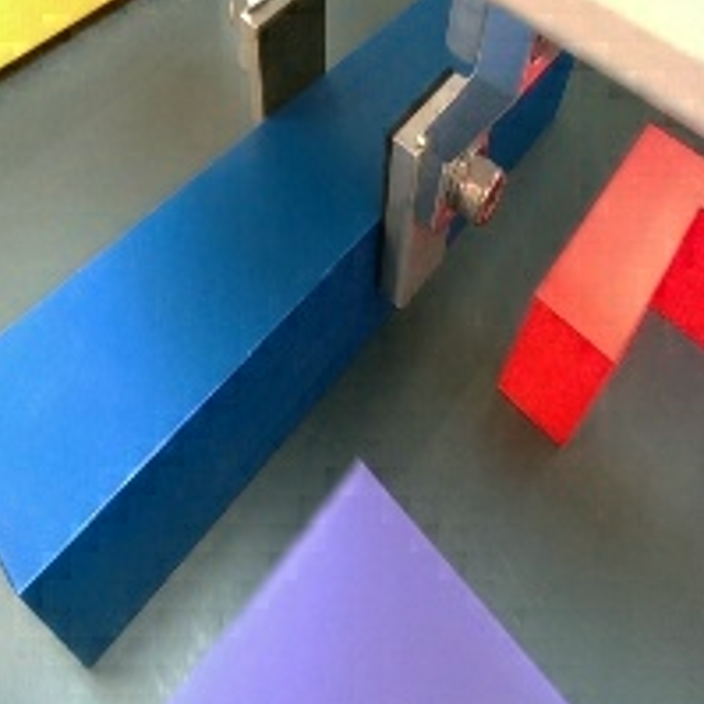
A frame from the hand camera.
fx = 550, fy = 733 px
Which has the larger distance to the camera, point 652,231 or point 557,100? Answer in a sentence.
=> Point 557,100 is further.
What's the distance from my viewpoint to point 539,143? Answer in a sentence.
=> It's about 20.0 cm away.
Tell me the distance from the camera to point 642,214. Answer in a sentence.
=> That's 14.4 cm.
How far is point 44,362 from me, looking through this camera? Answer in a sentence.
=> It's about 9.8 cm away.
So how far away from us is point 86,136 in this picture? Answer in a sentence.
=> I'd estimate 18.1 cm.
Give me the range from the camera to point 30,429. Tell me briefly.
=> Maybe 9.2 cm.
